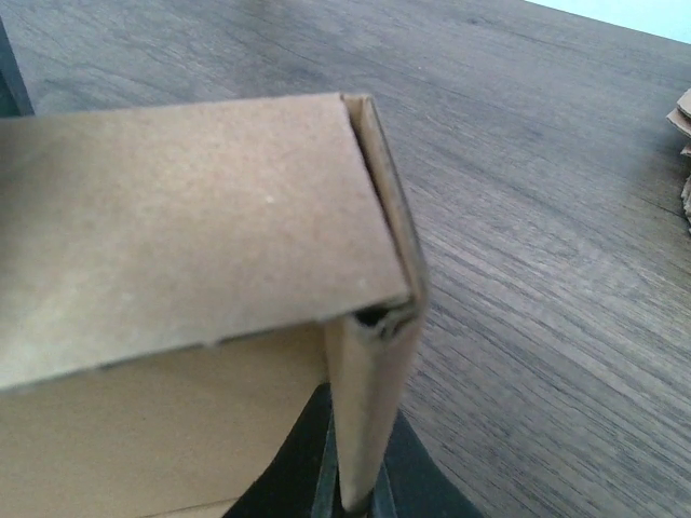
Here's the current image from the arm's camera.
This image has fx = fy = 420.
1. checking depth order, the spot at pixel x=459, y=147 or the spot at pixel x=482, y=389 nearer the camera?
The spot at pixel x=482, y=389.
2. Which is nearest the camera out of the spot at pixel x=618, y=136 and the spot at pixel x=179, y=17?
The spot at pixel x=618, y=136.
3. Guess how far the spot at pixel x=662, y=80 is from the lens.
About 33.1 cm.
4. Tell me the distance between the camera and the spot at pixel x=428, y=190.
About 23.7 cm.
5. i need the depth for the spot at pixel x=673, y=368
About 16.8 cm.
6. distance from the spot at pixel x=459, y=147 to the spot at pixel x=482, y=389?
About 16.1 cm.
